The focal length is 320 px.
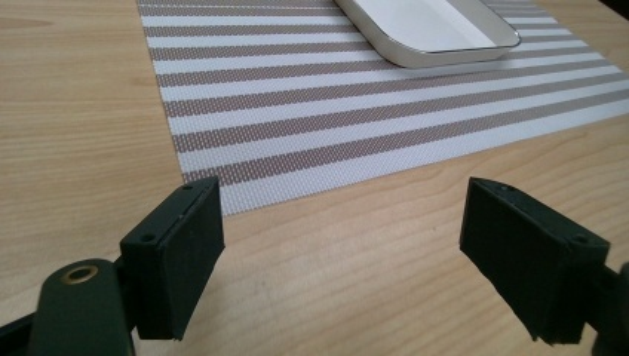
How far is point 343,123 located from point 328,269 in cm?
8.8

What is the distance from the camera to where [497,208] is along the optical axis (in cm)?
7.9

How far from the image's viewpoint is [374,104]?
20.4 cm

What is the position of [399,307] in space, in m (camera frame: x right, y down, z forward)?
(0.036, 0.054, 0.132)

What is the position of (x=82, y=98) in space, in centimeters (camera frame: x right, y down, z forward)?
(-11.0, -3.8, 15.2)

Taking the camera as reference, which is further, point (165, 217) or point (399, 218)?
point (399, 218)

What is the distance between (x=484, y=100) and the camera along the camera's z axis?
241mm

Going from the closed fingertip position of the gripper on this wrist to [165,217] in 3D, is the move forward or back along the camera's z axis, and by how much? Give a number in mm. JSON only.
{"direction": "back", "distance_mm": 41}

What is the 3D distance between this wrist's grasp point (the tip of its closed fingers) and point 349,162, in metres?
0.061

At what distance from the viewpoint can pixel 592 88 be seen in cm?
30.5

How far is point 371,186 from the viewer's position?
0.544 feet

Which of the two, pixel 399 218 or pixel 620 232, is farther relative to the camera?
pixel 620 232

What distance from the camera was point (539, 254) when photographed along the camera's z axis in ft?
0.220

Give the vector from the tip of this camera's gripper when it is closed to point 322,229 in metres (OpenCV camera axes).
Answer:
(-0.006, 0.017, 0.032)

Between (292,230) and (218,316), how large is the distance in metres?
0.045

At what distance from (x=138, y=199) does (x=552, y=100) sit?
0.316 m

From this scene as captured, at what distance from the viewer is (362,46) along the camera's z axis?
24.1 centimetres

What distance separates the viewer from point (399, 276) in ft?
0.461

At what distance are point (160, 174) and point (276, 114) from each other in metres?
0.068

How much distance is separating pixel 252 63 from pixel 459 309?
17.3 cm

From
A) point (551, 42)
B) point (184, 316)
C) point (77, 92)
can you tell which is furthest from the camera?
point (551, 42)

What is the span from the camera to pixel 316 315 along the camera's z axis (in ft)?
0.405

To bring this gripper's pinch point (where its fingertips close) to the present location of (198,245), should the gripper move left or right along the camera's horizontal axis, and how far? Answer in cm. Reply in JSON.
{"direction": "left", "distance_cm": 3.8}

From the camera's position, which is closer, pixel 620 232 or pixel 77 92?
pixel 77 92

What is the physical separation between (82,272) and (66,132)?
0.108m

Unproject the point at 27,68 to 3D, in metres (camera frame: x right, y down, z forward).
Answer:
(-0.138, -0.053, 0.154)

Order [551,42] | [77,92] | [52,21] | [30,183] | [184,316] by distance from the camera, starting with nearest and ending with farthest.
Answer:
1. [184,316]
2. [30,183]
3. [77,92]
4. [52,21]
5. [551,42]
